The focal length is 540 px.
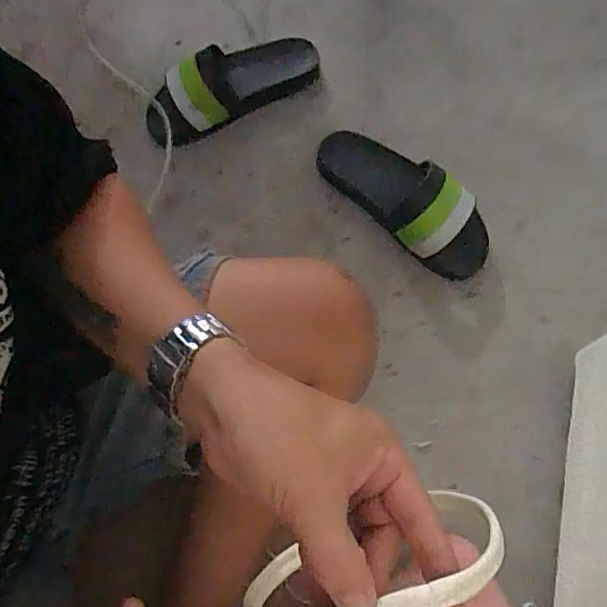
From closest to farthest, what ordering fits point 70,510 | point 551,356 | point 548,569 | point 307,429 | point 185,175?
point 307,429 < point 70,510 < point 548,569 < point 551,356 < point 185,175

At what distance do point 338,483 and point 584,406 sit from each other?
397mm

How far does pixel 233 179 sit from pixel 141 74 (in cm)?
30.1

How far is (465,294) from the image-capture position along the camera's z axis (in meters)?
0.68

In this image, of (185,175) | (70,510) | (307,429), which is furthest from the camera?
(185,175)

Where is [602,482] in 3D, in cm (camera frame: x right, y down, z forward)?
(27.4, 16.5, 49.6)

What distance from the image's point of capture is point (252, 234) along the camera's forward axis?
69.1 centimetres

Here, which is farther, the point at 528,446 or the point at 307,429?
the point at 528,446

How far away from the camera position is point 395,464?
277mm

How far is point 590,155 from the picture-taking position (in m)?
0.78

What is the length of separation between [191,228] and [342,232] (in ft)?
0.63

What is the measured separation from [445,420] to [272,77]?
0.52 metres

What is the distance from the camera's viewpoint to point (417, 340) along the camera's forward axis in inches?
26.03

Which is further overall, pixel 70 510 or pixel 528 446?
pixel 528 446

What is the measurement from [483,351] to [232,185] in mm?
387

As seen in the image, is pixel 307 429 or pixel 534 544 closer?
pixel 307 429

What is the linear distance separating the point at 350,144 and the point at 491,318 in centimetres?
28.8

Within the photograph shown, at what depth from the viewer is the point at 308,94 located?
2.563 ft

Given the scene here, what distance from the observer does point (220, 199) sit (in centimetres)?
71.2

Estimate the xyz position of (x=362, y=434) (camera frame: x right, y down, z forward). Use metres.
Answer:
(0.030, 0.066, 0.268)

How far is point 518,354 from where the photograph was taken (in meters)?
0.65

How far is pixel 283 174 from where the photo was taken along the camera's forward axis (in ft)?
2.40

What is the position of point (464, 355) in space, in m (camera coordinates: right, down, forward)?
(0.193, 0.063, 0.654)
